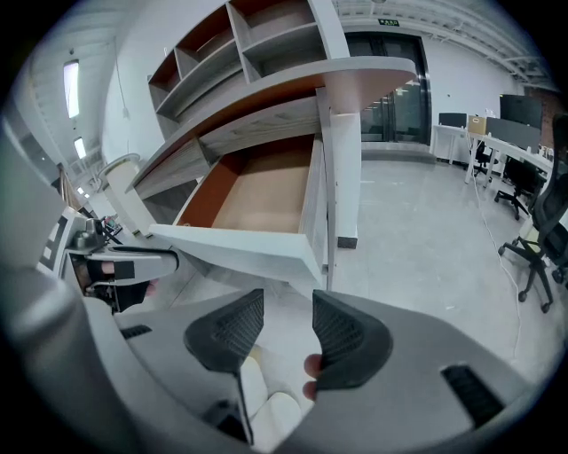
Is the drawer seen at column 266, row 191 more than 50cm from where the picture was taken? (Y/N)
N
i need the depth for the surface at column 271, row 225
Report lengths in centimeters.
around 17cm
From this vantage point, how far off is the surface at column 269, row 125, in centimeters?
around 16cm
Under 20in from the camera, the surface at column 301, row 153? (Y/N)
Y
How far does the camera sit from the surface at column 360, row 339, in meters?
around 0.05m
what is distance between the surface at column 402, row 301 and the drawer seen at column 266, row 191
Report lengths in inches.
around 29in
